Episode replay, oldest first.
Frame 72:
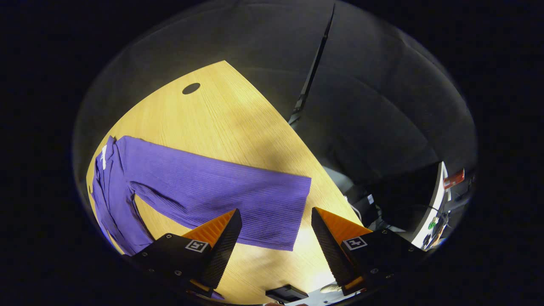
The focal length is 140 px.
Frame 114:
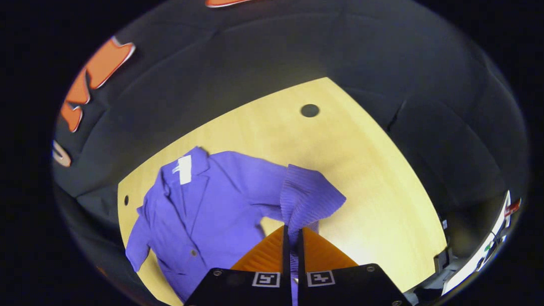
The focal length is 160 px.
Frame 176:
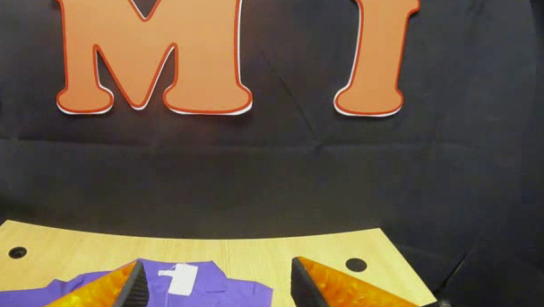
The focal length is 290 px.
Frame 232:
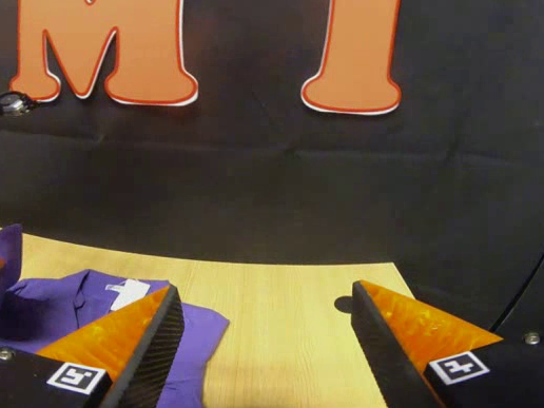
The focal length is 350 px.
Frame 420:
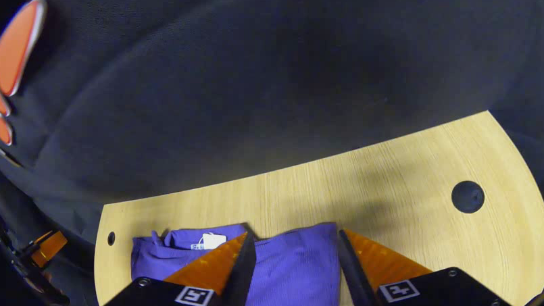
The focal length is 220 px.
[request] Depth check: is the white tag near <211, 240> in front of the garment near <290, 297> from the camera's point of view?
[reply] No
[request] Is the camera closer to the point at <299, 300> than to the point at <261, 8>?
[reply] No
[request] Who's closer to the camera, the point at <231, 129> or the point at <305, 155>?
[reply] The point at <231, 129>
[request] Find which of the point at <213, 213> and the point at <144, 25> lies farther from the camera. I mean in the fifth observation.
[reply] The point at <213, 213>
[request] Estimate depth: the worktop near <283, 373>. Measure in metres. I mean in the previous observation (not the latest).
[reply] Roughly 0.427 m
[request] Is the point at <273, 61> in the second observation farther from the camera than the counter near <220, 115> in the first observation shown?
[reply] Yes
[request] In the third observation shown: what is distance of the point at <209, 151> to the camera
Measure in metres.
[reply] Roughly 0.517 m
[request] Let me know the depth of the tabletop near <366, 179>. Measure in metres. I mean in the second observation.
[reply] Roughly 0.286 m
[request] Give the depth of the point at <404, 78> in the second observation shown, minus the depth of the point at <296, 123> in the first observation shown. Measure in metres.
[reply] -0.500 m
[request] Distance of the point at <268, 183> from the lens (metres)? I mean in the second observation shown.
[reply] Roughly 0.340 m
